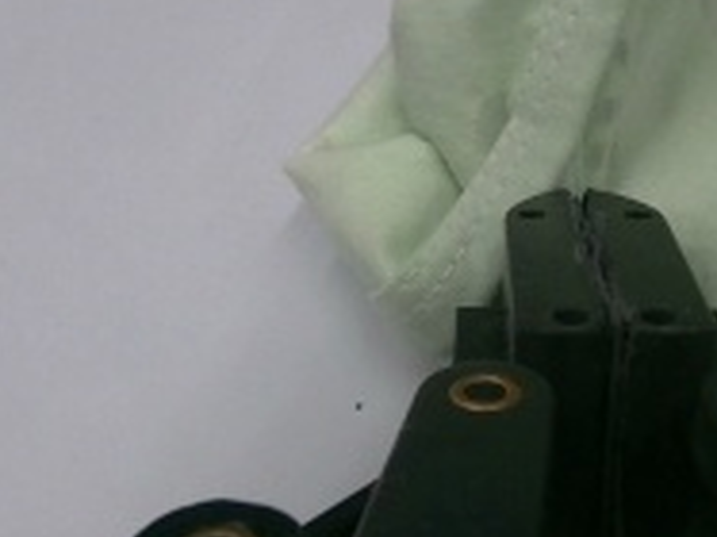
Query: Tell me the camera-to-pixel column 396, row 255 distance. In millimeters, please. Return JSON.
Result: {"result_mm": 112}
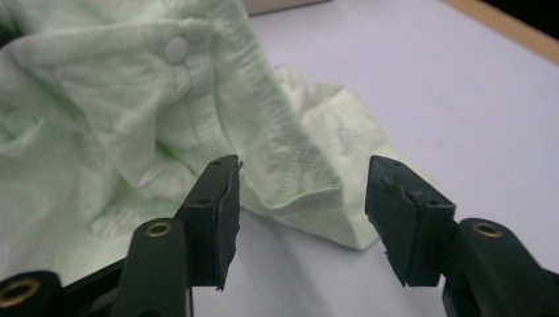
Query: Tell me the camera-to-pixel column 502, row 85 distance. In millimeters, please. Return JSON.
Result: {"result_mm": 238}
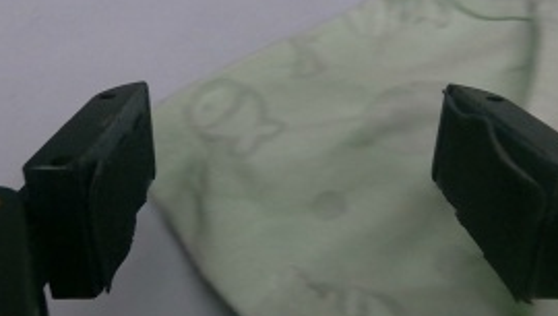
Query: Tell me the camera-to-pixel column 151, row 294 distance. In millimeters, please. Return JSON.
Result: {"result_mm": 105}
